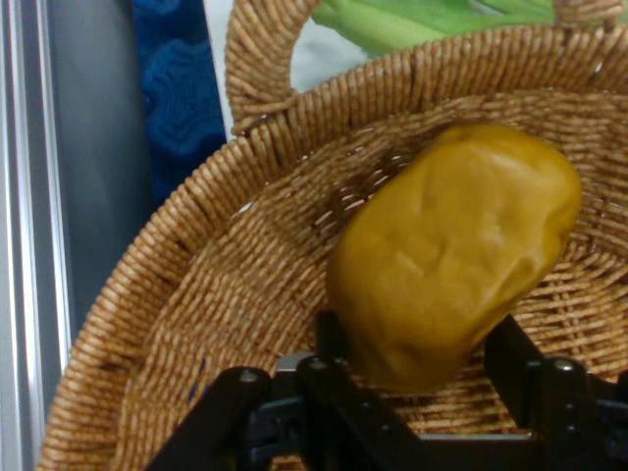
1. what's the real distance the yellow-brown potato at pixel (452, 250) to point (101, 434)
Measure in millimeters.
118 mm
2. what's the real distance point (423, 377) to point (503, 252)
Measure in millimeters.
41 mm
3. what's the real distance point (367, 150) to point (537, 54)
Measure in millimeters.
60 mm
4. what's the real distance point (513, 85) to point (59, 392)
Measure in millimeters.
165 mm
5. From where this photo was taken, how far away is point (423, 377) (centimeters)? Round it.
16 cm
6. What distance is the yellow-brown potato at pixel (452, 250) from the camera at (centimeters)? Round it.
15 cm
